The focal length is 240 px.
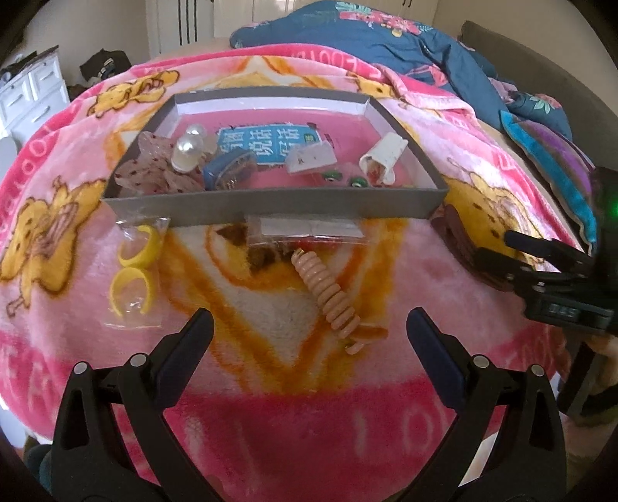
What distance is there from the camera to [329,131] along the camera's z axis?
280 mm

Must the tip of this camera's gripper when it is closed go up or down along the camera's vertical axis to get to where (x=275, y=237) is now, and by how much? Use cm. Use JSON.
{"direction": "up", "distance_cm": 4.0}

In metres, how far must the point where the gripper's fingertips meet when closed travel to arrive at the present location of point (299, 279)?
0.031

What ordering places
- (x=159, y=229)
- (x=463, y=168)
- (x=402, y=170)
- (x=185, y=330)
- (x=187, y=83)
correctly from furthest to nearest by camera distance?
(x=187, y=83)
(x=463, y=168)
(x=402, y=170)
(x=159, y=229)
(x=185, y=330)

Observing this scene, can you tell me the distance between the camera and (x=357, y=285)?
0.528 ft

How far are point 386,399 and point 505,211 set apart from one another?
288 millimetres

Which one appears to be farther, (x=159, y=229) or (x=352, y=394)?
(x=159, y=229)

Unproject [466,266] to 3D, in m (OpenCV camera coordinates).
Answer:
(0.144, 0.019, 0.182)

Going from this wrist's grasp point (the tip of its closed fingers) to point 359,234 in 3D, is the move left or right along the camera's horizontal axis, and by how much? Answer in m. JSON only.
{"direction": "right", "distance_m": 0.035}

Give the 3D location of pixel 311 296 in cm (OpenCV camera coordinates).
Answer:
(0.2, 3.3, 15.3)

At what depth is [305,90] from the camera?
0.295 metres

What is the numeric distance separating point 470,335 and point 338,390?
0.112 meters

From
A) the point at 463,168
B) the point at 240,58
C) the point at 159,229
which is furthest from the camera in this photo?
the point at 240,58

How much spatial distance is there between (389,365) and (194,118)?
1.191ft

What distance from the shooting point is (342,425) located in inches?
4.31

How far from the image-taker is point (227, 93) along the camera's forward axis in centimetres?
27.5

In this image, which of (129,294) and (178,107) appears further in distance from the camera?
(178,107)

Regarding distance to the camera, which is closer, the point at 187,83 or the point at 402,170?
the point at 402,170

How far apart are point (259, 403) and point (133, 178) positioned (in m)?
0.184

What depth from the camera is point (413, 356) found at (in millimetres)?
136

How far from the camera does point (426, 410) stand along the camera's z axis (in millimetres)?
116

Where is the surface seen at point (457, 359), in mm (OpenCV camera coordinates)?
(53, 40, 65)

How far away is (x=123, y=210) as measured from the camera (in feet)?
0.464

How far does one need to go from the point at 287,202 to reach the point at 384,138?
5.26 inches

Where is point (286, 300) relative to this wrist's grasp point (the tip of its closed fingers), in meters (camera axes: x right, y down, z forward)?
(-0.014, 0.000, 0.019)

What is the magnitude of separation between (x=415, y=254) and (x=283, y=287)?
111 millimetres

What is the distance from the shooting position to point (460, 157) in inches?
11.87
